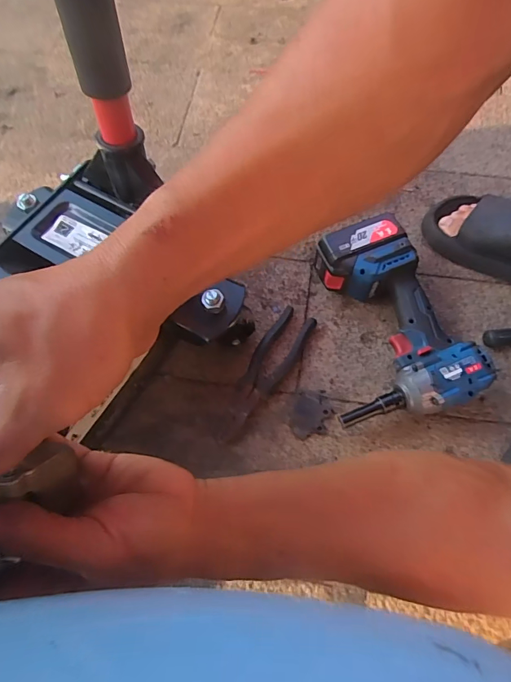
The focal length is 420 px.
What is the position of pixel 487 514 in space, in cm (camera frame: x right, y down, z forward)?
(13.4, 10.0, 23.9)

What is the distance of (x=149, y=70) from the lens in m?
0.76

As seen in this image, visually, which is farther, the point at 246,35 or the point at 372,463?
the point at 246,35

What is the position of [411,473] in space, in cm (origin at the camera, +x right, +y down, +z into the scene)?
(9.7, 8.3, 25.9)

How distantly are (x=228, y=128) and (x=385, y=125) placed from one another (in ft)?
0.22

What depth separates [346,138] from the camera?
0.584 feet

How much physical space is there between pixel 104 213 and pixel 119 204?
0.02 metres

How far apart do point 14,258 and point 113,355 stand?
0.36m

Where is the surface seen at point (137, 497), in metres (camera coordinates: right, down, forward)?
(-0.065, 0.086, 0.229)

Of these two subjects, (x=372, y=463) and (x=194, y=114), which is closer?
(x=372, y=463)

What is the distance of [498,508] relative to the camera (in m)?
0.24

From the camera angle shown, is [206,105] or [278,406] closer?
[278,406]

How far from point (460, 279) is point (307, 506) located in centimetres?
46.1

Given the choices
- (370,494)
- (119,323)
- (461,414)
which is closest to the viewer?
(119,323)

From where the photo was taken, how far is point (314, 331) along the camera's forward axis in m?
0.56

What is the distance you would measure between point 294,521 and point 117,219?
0.38m

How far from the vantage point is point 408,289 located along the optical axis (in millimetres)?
521

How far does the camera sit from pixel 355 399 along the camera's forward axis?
0.52 meters

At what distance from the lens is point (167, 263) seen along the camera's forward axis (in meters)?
0.18

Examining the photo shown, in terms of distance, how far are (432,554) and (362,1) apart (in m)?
0.27

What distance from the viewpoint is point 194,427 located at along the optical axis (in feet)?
1.67

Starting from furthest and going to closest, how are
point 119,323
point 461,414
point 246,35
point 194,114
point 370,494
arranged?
point 246,35
point 194,114
point 461,414
point 370,494
point 119,323

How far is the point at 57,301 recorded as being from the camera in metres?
0.16
